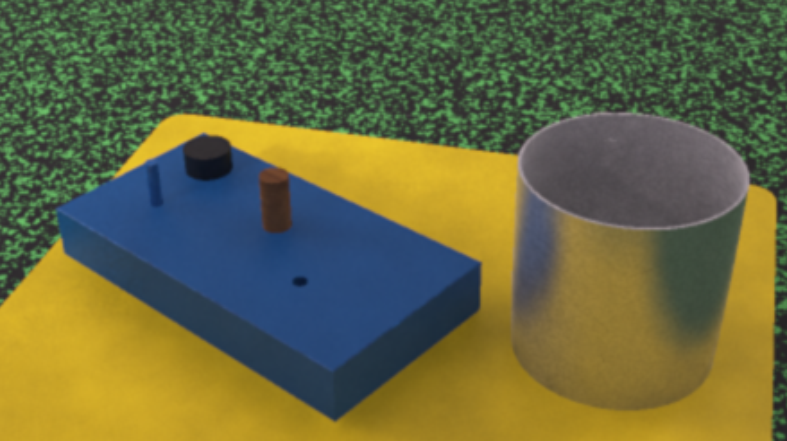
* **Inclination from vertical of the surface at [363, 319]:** 90°
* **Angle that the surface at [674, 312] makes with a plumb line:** 1°
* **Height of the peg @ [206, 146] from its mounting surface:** 0.4 in
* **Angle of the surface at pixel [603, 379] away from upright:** 2°
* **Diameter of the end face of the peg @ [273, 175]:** 0.5 in
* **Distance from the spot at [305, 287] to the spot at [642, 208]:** 5.1 in
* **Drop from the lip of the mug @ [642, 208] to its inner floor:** 2.7 in
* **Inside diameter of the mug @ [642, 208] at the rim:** 2.8 in
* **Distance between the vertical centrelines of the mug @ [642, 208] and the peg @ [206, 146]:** 7.1 in
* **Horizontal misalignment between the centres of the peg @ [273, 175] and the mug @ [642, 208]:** 5.2 in
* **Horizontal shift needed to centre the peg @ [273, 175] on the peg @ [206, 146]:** 2.1 in
